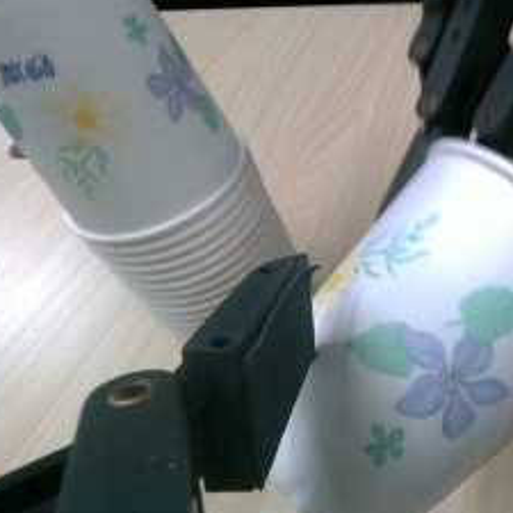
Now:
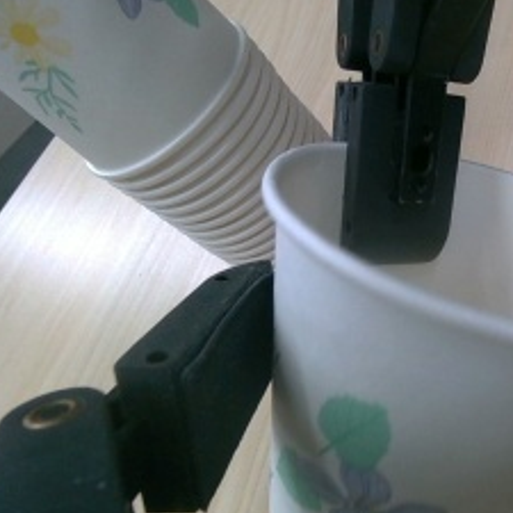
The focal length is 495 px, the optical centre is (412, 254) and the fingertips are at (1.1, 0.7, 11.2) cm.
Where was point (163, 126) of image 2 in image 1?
[165, 206]
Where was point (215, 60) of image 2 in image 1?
[223, 161]
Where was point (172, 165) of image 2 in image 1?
[165, 238]
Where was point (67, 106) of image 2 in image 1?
[91, 177]
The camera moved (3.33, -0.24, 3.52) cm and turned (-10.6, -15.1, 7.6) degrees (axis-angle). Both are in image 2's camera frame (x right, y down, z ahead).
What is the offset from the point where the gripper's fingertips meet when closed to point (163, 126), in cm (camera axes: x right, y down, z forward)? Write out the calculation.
Match in image 1: (165, 206)
Lens distortion: small
With the camera's turn undone = (165, 206) rotated by (10.6, 15.1, -7.6) degrees = (298, 143)
Parallax in x = 298 - 163 = 135 px
Pixels from centre = 298 - 412 = -114 px
Depth = (focal length × move right - pixels from centre × move ahead) / parallax = (495 × 3.33 - (-114) × 3.52) / 135 = (1648.35 - (-401.28)) / 135 = 2049.63 / 135 = 15.2 cm
Right of the camera = (x - centre x) × depth / focal length = (163 - 412) × 15.2 / 495 = -7.6 cm
Down from the camera = (y - centre y) × depth / focal length = (126 - 254) × 15.2 / 495 = -3.9 cm
Offset = (right, down, depth) - fingertips = (-7.6, -3.9, 15.2) - (1.1, 0.7, 11.2) = (-8.7, -4.6, 4.0) cm
Between the fingers? no
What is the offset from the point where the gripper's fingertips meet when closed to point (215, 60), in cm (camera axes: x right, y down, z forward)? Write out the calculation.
Match in image 1: (223, 161)
Lens distortion: small
With the camera's turn undone = (223, 161) rotated by (10.6, 15.1, -7.6) degrees = (340, 89)
Parallax in x = 340 - 215 = 125 px
Pixels from centre = 340 - 412 = -72 px
Depth = (focal length × move right - pixels from centre × move ahead) / parallax = (495 × 3.33 - (-72) × 3.52) / 125 = (1648.35 - (-253.44)) / 125 = 1901.79 / 125 = 15.2 cm
Right of the camera = (x - centre x) × depth / focal length = (215 - 412) × 15.2 / 495 = -6.0 cm
Down from the camera = (y - centre y) × depth / focal length = (60 - 254) × 15.2 / 495 = -6.0 cm
Offset = (right, down, depth) - fingertips = (-6.0, -6.0, 15.2) - (1.1, 0.7, 11.2) = (-7.1, -6.7, 4.0) cm
Between the fingers? no
